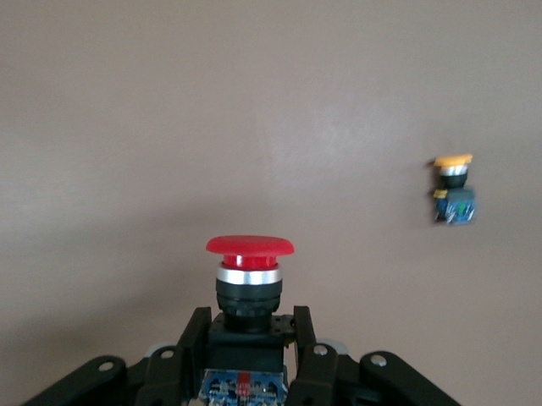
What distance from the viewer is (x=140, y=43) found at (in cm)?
36.7

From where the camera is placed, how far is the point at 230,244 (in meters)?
0.141

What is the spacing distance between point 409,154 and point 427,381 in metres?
0.337

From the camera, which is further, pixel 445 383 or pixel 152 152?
pixel 445 383

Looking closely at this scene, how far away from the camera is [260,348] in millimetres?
134

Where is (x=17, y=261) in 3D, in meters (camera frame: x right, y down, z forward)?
(-0.301, 0.068, 0.382)

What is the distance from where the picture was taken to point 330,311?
40.5cm

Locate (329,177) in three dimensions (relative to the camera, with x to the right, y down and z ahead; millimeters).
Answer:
(68, -32, 390)

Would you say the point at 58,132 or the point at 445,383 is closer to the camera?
the point at 58,132

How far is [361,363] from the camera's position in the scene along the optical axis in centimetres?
10.9

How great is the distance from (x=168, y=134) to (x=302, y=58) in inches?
7.03

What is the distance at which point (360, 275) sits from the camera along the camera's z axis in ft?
1.322

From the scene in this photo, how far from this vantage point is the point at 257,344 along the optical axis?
135 mm

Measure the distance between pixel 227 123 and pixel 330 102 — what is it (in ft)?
0.403

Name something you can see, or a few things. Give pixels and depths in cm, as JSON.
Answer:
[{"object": "button", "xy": [249, 287], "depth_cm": 13.5}]

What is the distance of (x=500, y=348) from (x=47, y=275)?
0.572m

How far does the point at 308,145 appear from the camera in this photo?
38.6 centimetres

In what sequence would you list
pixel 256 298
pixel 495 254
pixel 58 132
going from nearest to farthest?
1. pixel 256 298
2. pixel 58 132
3. pixel 495 254
